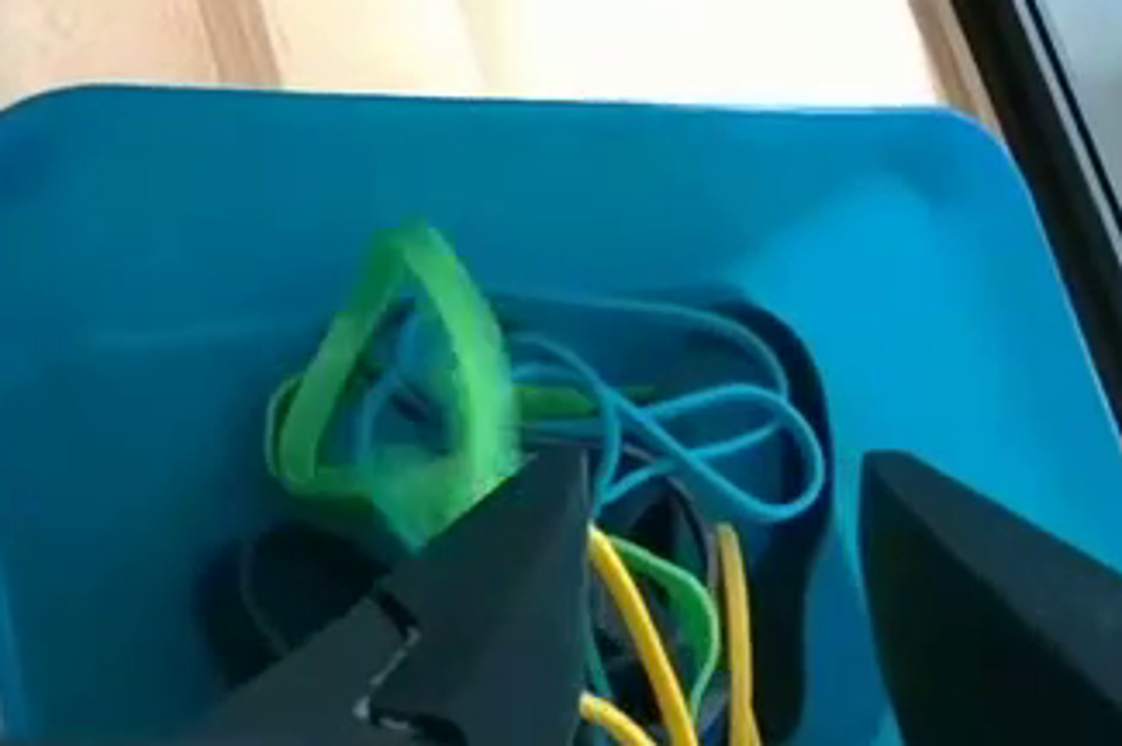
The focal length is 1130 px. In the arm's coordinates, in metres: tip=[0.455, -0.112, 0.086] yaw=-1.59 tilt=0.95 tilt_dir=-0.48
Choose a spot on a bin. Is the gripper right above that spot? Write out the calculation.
Bin: at (98, 326)
Going straight down, the gripper lands at: (388, 656)
Error right in the image ≈ -0.054 m
Error up in the image ≈ 0.041 m
Image right, in the arm's axes = (cos(yaw), sin(yaw)) = (cos(-1.59), sin(-1.59)) = (-0.019, -1.000)
Image up, in the arm's axes = (-sin(yaw), cos(yaw)) = (1.000, -0.019)
Move = error right · image right + error up · image up = -0.054 · (-0.019, -1.000) + 0.041 · (1.000, -0.019) = (0.042, 0.053) m
Target = tip + move = (0.455, -0.112) + (0.042, 0.053) = (0.497, -0.059) m
Length of the move = √(0.042² + 0.053²) = 0.068 m
Lined up (within 0.02 m)? 0.068 ≥ 0.02, so no
